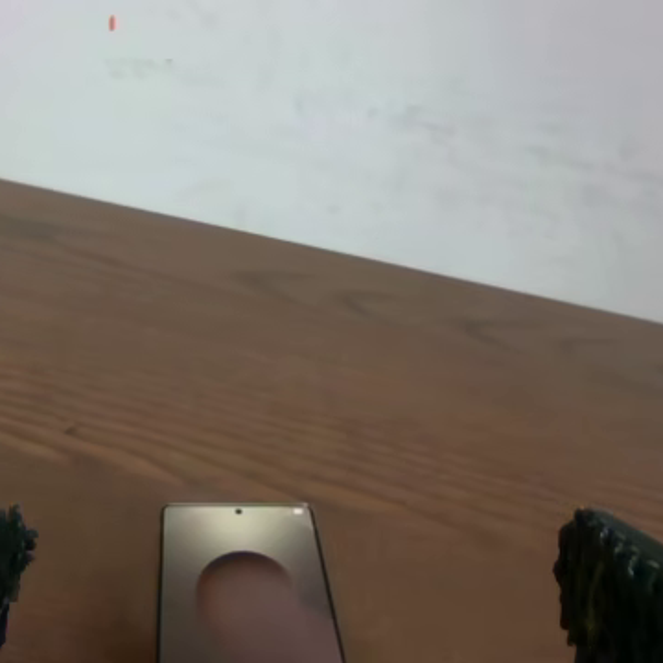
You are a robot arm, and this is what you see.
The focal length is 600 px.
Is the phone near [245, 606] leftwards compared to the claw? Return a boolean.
true
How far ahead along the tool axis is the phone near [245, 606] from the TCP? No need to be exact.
about 111 mm
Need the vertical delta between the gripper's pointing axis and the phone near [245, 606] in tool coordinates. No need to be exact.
down by 151 mm
